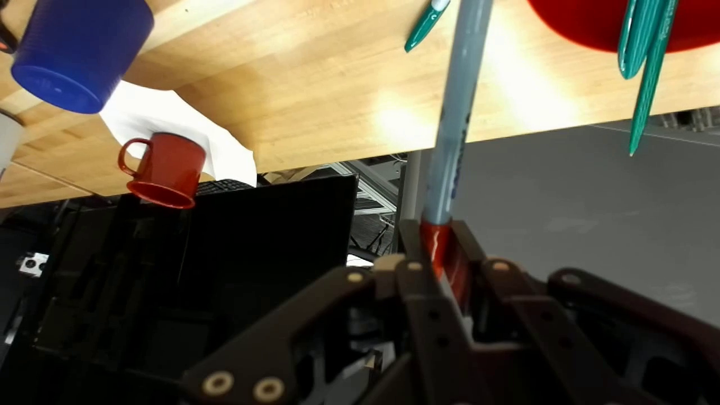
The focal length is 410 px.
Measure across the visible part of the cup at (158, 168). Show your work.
True size ≈ 10.4 cm
Edges: (151, 201), (167, 133)
Size in pixels = √((167 - 151)² + (201 - 133)²) = 70 px
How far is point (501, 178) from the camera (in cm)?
186.5
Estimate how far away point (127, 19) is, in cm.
34.0
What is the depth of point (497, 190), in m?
1.852
